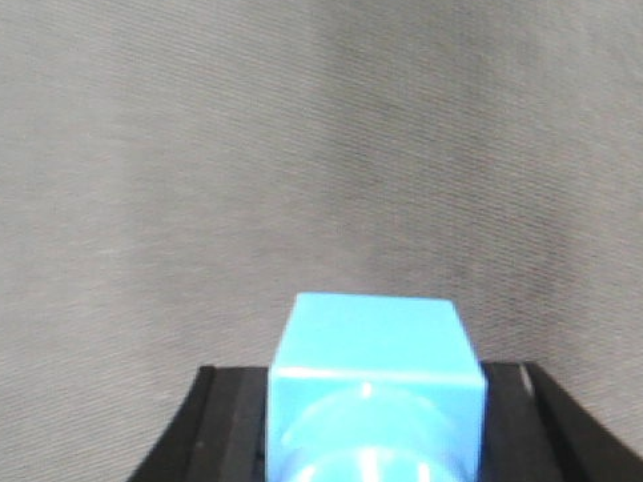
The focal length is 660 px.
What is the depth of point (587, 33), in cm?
19.8
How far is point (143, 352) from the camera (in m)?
0.219
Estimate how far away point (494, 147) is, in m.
0.203
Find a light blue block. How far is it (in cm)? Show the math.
Pixel: (380, 386)
Opposite edges: (267, 434), (480, 438)
Size in pixels = √((480 − 267)² + (438 − 434)²) = 213 px
True size ≈ 2.8 cm
Depth = focal length × true size ÷ size in pixels = 660 × 2.8 ÷ 213 = 8.7 cm
